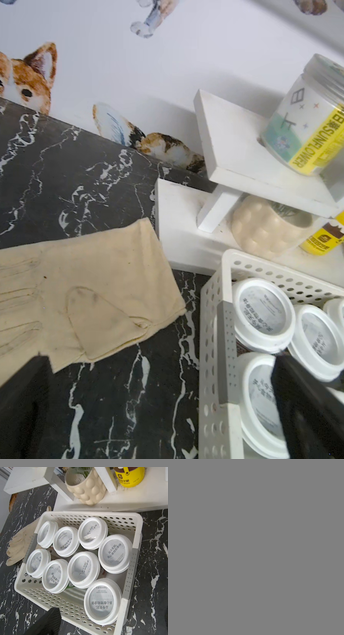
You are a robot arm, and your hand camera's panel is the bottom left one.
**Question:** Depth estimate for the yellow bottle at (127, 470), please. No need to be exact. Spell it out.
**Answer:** twenty-six centimetres

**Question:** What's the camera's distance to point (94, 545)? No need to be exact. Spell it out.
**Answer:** twenty-six centimetres

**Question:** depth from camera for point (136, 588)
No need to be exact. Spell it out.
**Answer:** twenty-six centimetres

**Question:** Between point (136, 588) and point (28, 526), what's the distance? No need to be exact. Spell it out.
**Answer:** forty-nine centimetres

